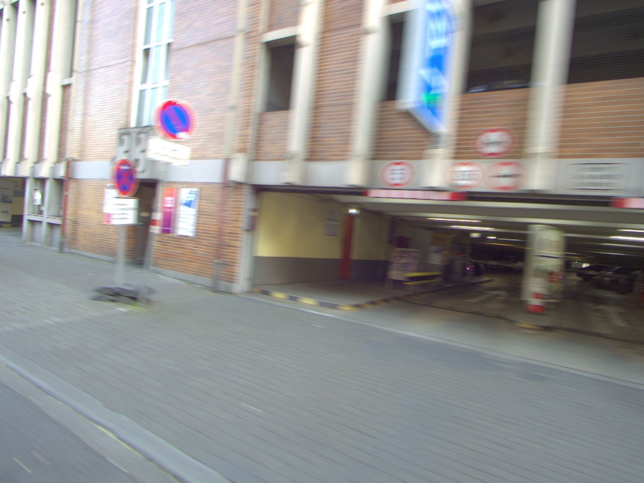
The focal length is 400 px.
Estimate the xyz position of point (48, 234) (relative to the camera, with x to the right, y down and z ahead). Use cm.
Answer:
(-844, -22, 1232)

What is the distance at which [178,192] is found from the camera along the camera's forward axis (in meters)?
8.96

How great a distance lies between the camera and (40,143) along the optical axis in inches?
512

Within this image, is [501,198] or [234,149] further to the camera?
[234,149]

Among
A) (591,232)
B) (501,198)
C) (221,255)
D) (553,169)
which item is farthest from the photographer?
(591,232)

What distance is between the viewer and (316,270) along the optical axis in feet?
35.6

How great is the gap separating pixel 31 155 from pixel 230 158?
8.98 meters

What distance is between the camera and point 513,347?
5867 mm

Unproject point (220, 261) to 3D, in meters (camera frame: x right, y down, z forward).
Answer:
(-2.02, 0.39, 7.92)

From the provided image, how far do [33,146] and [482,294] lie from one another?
15.5 meters

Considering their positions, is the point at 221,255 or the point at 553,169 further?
the point at 221,255

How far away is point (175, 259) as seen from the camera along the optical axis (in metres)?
8.91

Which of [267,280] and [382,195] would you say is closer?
[382,195]

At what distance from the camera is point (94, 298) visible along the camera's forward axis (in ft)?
21.0

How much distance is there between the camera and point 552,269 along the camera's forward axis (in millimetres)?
9840

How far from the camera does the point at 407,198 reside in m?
6.14

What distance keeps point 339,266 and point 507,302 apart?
500 cm

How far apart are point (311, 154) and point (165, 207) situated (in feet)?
12.9

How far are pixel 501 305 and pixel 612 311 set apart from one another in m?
4.34

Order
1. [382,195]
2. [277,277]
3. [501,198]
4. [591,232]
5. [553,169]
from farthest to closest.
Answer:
1. [591,232]
2. [277,277]
3. [382,195]
4. [501,198]
5. [553,169]

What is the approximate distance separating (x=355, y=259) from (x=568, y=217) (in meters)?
6.10

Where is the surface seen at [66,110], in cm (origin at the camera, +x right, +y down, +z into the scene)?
(-774, -381, 1219)

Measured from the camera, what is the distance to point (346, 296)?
8.60 metres
